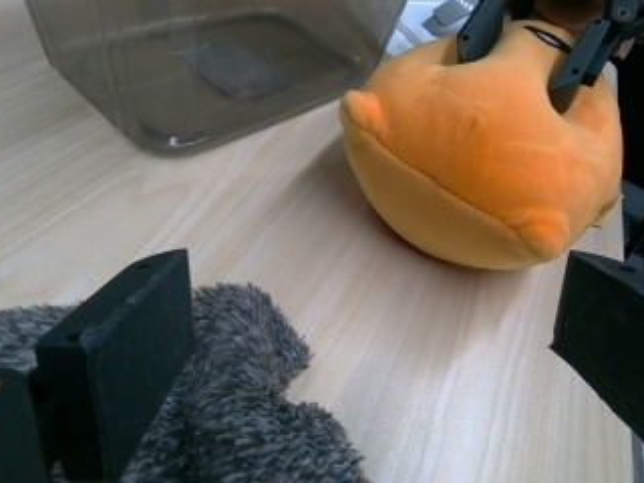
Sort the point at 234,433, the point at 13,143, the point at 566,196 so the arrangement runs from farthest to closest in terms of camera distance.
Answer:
the point at 13,143 → the point at 566,196 → the point at 234,433

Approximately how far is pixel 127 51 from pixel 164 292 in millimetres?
153

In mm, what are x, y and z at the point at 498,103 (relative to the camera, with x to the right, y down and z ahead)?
(68, -53, 166)

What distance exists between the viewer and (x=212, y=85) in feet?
0.701

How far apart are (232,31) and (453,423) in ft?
0.636

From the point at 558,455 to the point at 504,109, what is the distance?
0.459 ft

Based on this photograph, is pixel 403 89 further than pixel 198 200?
No

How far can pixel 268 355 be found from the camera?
0.134 metres

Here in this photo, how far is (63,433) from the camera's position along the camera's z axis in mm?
61

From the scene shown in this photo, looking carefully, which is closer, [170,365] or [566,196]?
[170,365]

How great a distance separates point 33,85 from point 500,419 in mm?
298

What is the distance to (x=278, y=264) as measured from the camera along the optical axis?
206 mm

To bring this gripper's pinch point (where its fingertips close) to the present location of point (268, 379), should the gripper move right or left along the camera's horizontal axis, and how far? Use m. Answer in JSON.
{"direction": "left", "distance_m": 0.028}

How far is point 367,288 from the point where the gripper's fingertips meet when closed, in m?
0.095

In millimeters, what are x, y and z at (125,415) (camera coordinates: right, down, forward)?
(-30, 27, 68)

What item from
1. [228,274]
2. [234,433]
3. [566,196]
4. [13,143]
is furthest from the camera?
[13,143]

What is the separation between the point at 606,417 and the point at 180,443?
0.587ft

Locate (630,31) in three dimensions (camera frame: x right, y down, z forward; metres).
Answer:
(0.135, -0.092, 0.185)

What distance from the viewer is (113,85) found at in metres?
0.212

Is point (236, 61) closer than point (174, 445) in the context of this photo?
No

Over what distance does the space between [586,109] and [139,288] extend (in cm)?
19.7

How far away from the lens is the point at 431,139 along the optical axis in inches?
6.87

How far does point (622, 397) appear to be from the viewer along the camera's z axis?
0.073 m

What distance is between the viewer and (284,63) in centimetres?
24.1

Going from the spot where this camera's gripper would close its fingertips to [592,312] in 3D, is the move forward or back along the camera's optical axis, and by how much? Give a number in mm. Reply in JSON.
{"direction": "back", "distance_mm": 35}

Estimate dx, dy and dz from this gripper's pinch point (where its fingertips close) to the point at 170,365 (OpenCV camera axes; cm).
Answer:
(-4.2, 1.6, -3.0)

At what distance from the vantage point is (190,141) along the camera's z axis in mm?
233
